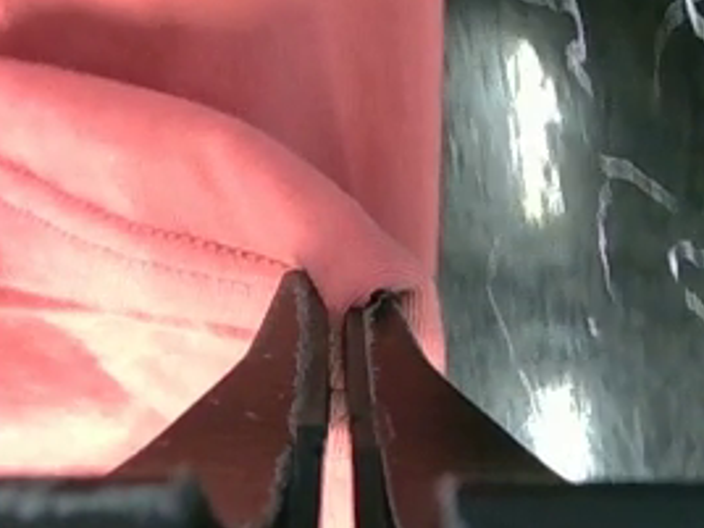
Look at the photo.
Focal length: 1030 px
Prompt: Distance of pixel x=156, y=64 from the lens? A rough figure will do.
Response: 172 millimeters

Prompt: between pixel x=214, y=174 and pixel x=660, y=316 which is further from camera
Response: pixel x=660, y=316

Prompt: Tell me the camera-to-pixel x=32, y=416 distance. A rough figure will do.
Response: 193 millimeters

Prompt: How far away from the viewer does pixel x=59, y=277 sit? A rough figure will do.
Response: 173 millimeters

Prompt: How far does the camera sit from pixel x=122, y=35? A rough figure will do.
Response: 170 millimeters

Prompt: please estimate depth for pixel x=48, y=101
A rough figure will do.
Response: 164 millimeters

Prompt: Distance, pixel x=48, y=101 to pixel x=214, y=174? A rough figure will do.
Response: 31 millimeters

